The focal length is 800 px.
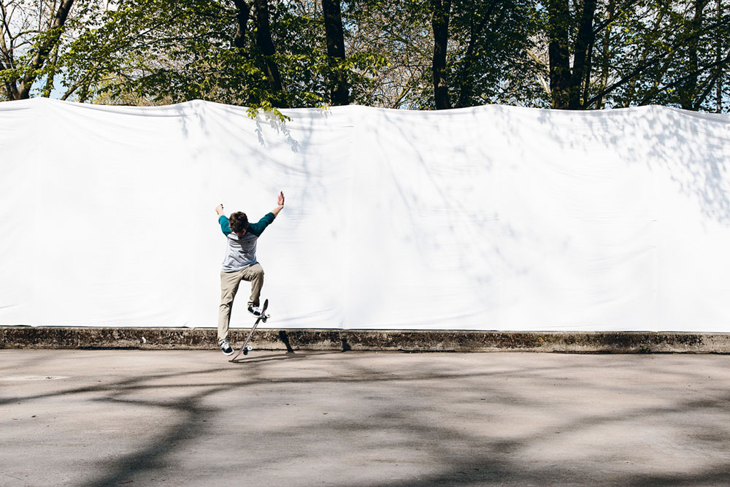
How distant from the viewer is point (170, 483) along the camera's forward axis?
12.9ft

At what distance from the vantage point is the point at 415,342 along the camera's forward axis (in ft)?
31.4

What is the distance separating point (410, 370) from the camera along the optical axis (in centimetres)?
804

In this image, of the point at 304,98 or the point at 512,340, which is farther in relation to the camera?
the point at 304,98

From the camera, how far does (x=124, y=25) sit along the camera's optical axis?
559 inches

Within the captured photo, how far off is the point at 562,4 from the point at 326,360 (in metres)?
9.59

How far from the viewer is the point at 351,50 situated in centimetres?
2806

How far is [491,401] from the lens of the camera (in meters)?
6.34

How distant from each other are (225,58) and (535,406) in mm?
9492

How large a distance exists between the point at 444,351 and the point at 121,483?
20.0 ft

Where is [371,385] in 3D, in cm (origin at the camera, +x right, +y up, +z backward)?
(6, -126, -706)

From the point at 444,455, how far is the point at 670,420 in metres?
2.05

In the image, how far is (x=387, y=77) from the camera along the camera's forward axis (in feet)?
97.5

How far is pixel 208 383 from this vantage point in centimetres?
705

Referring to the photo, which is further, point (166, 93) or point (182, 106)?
point (166, 93)

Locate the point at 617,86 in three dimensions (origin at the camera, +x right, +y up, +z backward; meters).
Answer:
(5.21, 3.23, -16.39)

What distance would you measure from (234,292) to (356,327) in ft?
5.36

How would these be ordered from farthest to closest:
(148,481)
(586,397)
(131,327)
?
(131,327), (586,397), (148,481)

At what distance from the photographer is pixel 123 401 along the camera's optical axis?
241 inches

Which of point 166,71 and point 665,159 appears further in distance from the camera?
point 166,71

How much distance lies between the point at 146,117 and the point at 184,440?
581cm

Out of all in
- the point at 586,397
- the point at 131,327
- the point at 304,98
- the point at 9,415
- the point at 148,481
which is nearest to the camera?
the point at 148,481

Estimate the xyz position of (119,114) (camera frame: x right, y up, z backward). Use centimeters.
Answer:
(-300, 158, -973)
